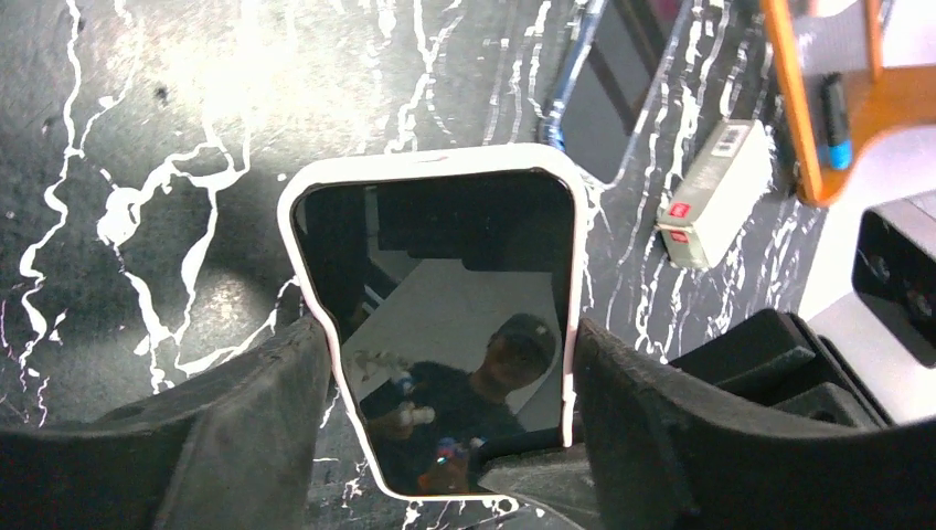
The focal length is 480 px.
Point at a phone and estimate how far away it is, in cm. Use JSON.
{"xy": [434, 236], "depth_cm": 11.8}
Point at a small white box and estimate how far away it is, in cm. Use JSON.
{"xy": [700, 221], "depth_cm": 35.1}
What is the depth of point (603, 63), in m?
0.282
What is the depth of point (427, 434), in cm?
16.3
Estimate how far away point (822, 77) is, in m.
0.461
